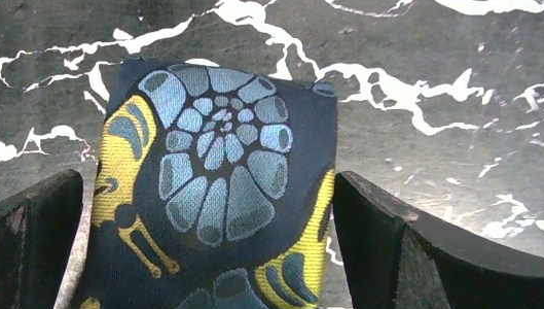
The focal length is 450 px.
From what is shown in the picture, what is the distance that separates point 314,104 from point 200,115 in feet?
0.11

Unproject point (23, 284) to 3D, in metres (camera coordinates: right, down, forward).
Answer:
(-0.059, 0.031, 0.101)

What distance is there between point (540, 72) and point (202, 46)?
0.14m

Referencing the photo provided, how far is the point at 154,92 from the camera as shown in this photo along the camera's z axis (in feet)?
0.39

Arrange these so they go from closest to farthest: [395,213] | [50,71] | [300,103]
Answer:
[395,213]
[300,103]
[50,71]

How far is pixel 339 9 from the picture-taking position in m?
0.18

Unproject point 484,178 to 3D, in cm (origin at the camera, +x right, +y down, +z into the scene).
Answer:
(8.2, 0.9, 18.3)

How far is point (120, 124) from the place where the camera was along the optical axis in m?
0.12

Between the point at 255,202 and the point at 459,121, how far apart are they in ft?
0.36

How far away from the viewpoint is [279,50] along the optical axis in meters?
0.18

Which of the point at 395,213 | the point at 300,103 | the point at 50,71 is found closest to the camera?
the point at 395,213

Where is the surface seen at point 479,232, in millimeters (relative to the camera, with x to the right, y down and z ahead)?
(78, 29, 179)

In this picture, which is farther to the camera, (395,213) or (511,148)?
(511,148)

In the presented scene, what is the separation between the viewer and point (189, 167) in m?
0.11

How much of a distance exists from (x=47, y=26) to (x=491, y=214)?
0.19 meters

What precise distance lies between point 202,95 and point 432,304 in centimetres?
7.4

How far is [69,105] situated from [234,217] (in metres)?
0.10

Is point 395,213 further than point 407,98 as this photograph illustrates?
No

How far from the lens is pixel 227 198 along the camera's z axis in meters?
0.11

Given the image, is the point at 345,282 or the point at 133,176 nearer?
the point at 133,176

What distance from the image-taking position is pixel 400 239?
9.7 centimetres

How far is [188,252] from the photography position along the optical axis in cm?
11.1

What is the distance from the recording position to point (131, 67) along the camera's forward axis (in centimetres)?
12.4
